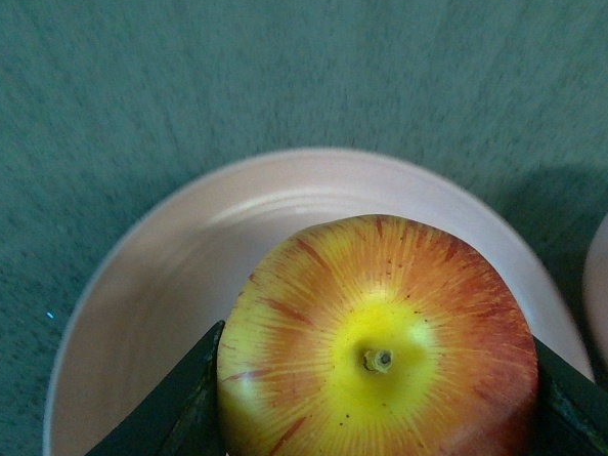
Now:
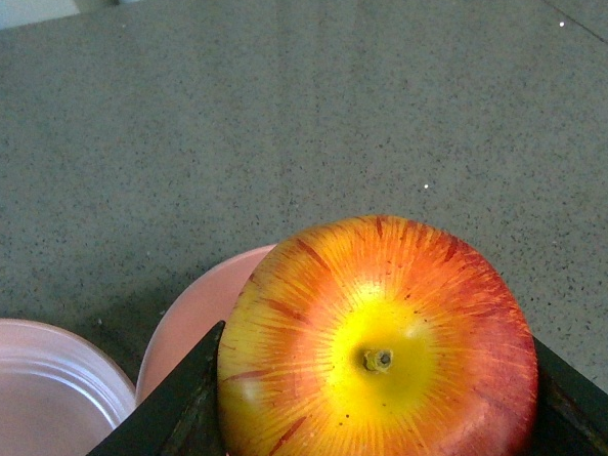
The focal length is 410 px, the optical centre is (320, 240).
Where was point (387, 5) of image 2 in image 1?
out of view
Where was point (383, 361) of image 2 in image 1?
moved
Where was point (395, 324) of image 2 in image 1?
moved
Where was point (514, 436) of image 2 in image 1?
on the gripper
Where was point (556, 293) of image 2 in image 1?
out of view
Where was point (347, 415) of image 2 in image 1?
moved
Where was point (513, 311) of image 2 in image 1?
on the gripper
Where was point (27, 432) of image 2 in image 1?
hidden
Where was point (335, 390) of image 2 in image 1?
moved
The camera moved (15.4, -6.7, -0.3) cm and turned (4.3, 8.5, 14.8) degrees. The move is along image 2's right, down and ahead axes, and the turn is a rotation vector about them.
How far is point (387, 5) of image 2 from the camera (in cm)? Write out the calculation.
Same point in image 1: out of view, so can't triangulate
Depth ~ 45.3 cm
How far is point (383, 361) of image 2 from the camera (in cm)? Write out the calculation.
Same point in image 1: it moved, so can't triangulate
Depth ~ 7.6 cm
